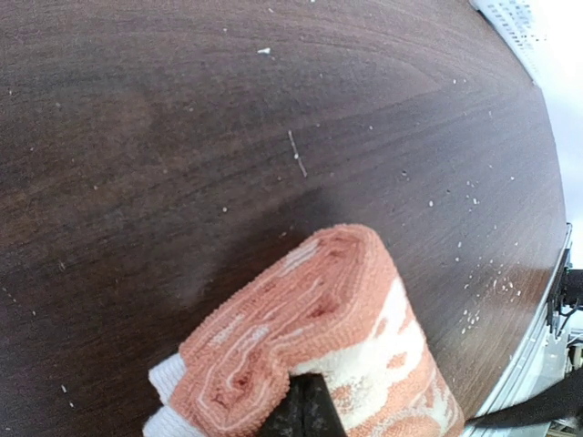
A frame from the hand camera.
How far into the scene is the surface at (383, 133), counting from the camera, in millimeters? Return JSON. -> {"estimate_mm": 141}
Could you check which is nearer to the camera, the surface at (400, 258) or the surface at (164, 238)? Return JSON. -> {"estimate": "surface at (164, 238)"}
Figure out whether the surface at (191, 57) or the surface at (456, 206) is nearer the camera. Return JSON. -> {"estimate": "surface at (191, 57)"}
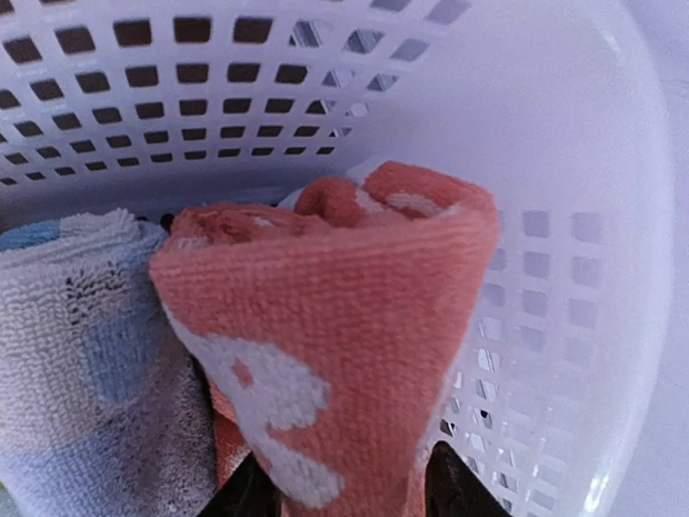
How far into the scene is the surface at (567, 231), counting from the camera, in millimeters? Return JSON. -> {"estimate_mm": 79}
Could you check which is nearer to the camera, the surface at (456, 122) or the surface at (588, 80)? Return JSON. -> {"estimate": "surface at (588, 80)"}
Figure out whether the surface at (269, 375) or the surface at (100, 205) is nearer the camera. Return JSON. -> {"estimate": "surface at (269, 375)"}
